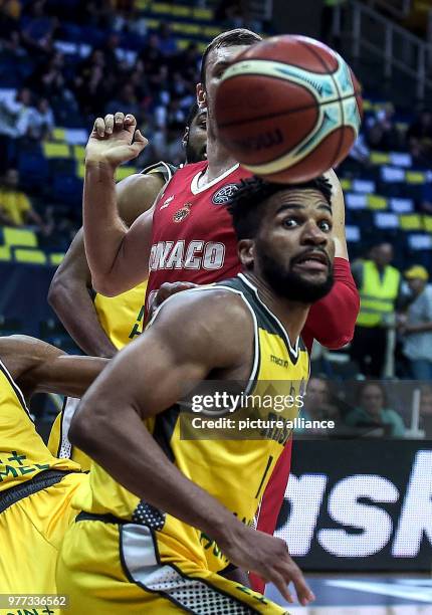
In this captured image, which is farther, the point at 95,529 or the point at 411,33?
the point at 411,33

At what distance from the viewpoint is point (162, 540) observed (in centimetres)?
262

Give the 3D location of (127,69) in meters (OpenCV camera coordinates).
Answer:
(-1.13, -3.03, 14.75)

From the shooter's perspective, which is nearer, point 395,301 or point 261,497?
point 261,497

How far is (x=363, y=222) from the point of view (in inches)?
557

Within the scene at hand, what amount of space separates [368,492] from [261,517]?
11.4 ft

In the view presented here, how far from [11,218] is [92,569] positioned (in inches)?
328

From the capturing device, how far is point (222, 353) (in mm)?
2572

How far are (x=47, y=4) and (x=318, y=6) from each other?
6.44 m

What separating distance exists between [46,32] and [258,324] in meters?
12.9

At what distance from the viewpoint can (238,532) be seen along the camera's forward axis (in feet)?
7.98

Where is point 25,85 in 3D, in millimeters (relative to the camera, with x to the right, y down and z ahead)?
(-2195, -2554, 13344)

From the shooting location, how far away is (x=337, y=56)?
2.96 metres

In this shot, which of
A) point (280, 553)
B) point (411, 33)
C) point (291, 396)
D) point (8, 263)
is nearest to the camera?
point (280, 553)

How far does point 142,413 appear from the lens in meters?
2.51

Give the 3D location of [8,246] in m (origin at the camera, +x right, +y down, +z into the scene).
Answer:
(-1.72, -0.50, 9.61)

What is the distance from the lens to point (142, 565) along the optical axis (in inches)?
102

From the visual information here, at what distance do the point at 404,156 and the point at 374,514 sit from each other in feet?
36.7

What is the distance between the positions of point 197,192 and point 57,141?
31.2ft

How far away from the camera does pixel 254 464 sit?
2.77 m

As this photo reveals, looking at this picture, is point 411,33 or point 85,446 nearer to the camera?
point 85,446

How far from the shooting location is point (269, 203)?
2.88 metres

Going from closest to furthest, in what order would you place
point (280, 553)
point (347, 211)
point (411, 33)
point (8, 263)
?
1. point (280, 553)
2. point (8, 263)
3. point (347, 211)
4. point (411, 33)
